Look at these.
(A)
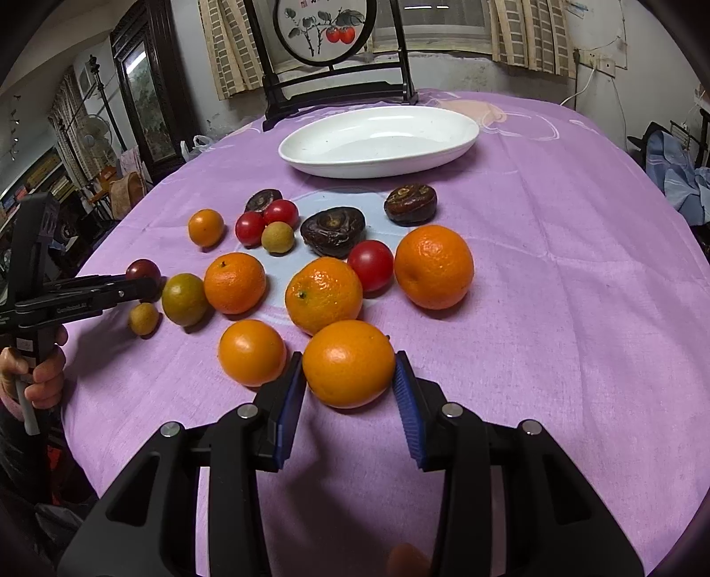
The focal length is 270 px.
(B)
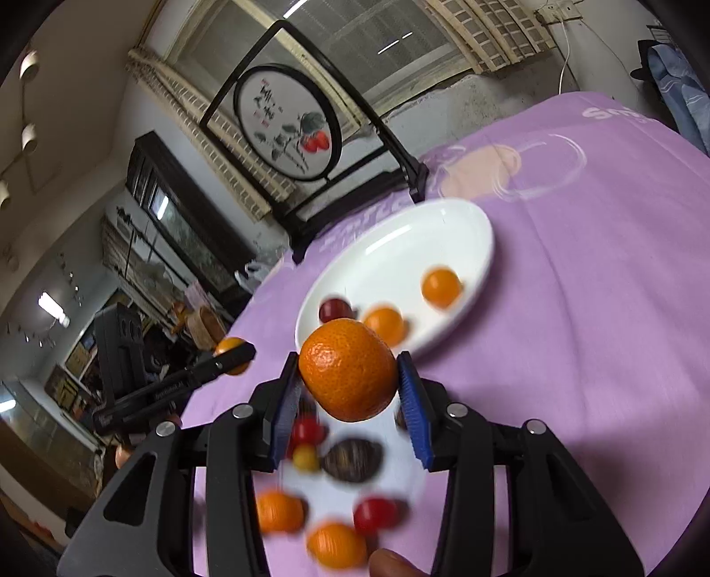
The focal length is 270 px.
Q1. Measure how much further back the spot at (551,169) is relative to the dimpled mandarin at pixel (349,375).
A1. The depth of the spot at (551,169) exceeds that of the dimpled mandarin at pixel (349,375) by 14.2 centimeters.

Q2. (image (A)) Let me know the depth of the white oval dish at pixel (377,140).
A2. The distance between the lens and the white oval dish at pixel (377,140) is 33.1 centimeters.

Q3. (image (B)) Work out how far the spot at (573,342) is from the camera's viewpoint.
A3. The distance between the camera and the spot at (573,342) comes out to 13.0 centimeters.

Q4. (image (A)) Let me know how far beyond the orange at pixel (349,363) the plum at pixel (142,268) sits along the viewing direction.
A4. Measured from the camera, the plum at pixel (142,268) sits behind the orange at pixel (349,363) by 9.1 centimeters.

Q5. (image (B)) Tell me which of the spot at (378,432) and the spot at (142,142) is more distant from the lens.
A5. When the spot at (378,432) and the spot at (142,142) are compared by camera distance, the farther is the spot at (142,142).

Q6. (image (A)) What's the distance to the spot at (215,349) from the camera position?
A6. The scene depth at the spot at (215,349) is 15.6 centimeters.

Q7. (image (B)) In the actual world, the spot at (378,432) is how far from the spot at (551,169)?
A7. A straight line from the spot at (378,432) to the spot at (551,169) would be 34.2 centimeters long.

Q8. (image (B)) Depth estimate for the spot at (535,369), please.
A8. In camera coordinates, the spot at (535,369) has a depth of 14.1 centimeters.

